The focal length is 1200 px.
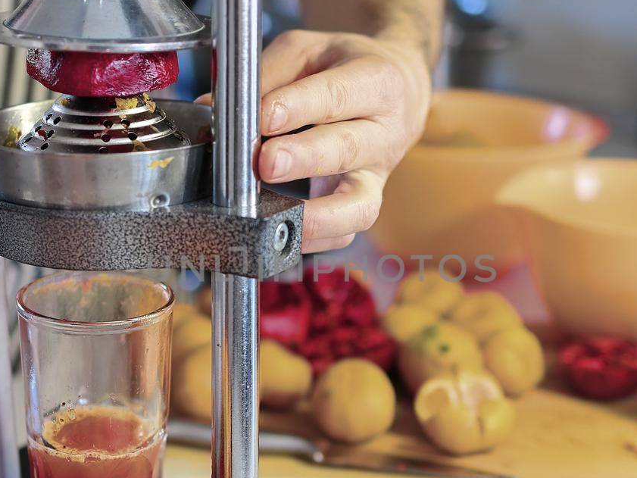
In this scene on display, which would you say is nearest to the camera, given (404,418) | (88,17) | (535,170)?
(88,17)

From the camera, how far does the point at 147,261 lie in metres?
0.53

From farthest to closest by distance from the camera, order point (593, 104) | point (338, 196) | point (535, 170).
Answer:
point (593, 104) > point (535, 170) > point (338, 196)

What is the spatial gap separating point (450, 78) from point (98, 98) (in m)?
1.43

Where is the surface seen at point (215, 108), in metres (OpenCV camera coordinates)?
(-0.05, -0.06, 0.53)

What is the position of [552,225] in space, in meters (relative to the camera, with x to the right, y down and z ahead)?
(0.19, -0.01, 1.00)

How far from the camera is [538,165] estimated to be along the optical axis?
3.72 ft

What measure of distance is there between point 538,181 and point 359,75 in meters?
0.48

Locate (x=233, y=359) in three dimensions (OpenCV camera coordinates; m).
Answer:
(-0.04, 0.06, 0.56)

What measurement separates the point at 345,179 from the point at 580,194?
0.53m

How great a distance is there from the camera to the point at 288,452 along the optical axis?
2.79 ft

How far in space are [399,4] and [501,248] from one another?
0.96ft

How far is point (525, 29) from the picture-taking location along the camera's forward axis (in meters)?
1.97

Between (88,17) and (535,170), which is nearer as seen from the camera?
(88,17)

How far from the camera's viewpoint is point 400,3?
3.35 feet

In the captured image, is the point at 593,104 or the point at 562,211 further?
the point at 593,104

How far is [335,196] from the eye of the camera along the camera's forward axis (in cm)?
65

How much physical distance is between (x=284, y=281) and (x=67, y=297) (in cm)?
38

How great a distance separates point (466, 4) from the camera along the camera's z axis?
195 cm

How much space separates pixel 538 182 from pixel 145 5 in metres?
0.67

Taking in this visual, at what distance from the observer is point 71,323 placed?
0.59 m

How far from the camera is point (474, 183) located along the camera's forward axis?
1.14 metres

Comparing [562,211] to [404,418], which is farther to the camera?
[562,211]
